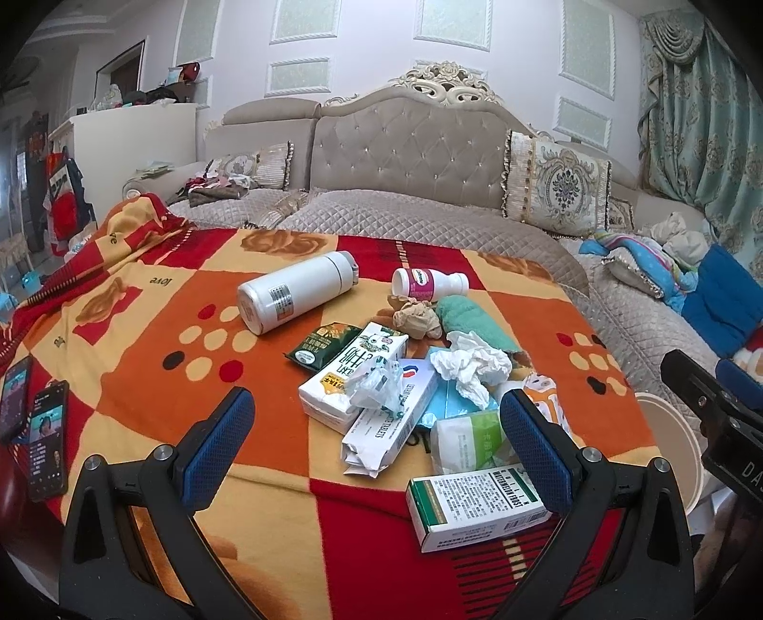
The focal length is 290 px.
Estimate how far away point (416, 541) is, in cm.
16.2
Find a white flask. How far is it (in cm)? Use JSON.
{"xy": [271, 300], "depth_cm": 31.4}
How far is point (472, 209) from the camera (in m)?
1.400
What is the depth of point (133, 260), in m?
0.467
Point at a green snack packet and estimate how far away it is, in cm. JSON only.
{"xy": [324, 343], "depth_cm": 30.8}
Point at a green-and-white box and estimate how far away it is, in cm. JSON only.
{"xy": [475, 507], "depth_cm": 15.0}
